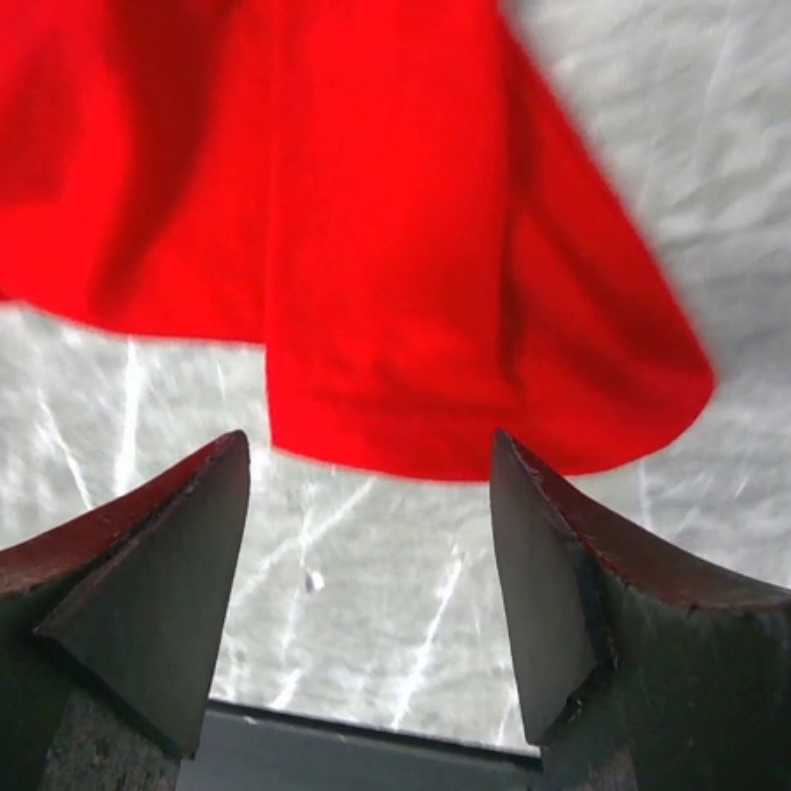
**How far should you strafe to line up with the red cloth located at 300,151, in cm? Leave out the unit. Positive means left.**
+1.8

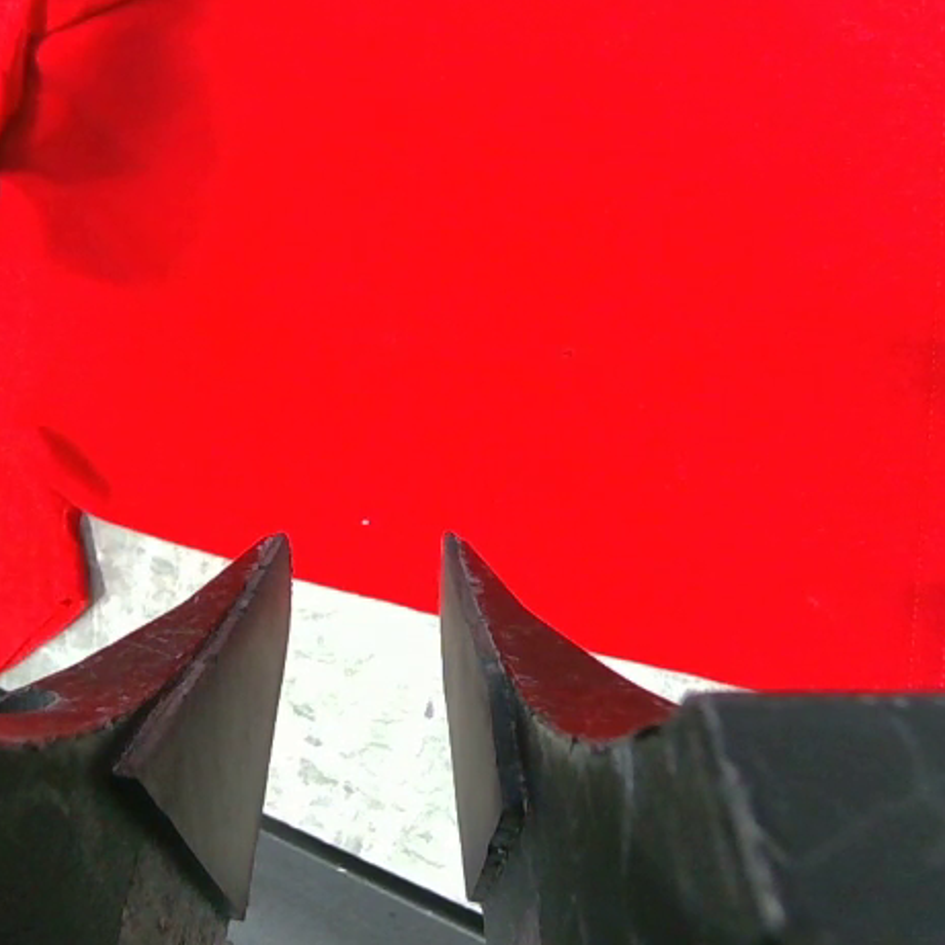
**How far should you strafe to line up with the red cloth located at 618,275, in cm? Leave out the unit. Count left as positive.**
-6.8

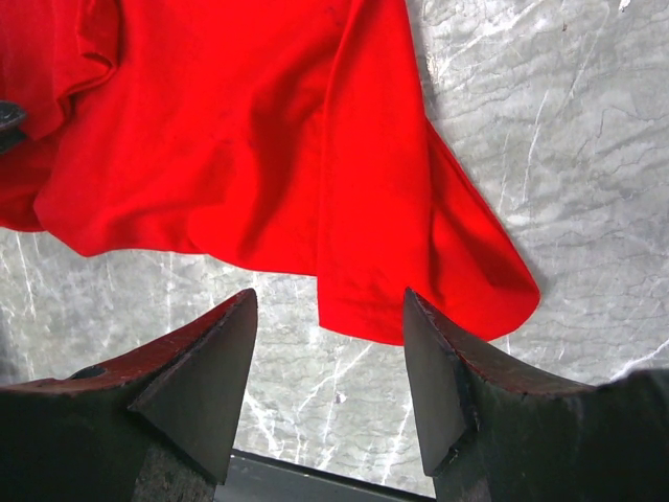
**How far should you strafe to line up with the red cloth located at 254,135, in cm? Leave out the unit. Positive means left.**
+4.2

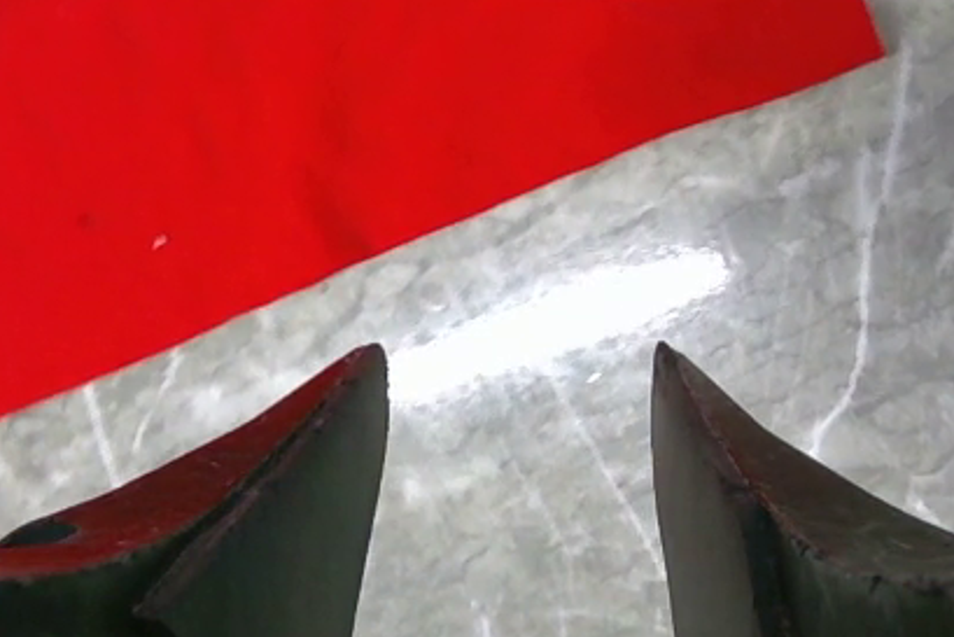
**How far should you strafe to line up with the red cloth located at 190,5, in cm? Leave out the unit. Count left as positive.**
+8.5

